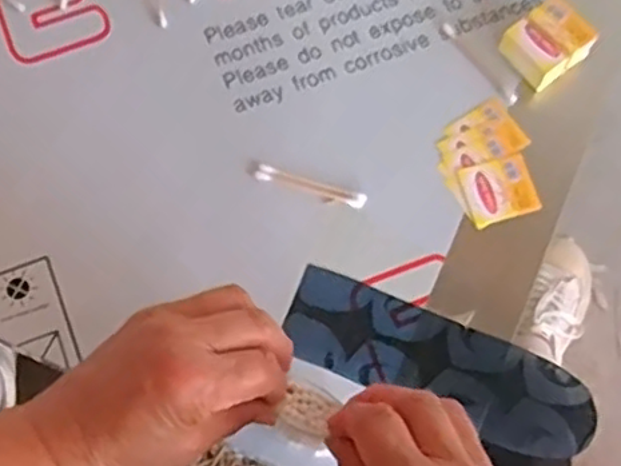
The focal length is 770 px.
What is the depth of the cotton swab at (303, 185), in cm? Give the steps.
Edges: (249, 168), (366, 203)
True size ≈ 7.9 cm
Size in the image = √((366 - 249)² + (203 - 168)²) = 122 px
Depth = focal length × true size / size in the image = 770 × 7.9 / 122 = 49.9 cm
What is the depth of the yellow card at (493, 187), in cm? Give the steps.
Edges: (459, 200), (531, 176)
True size ≈ 4.9 cm
Size in the image = √((531 - 459)² + (200 - 176)²) = 76 px
Depth = focal length × true size / size in the image = 770 × 4.9 / 76 = 49.6 cm
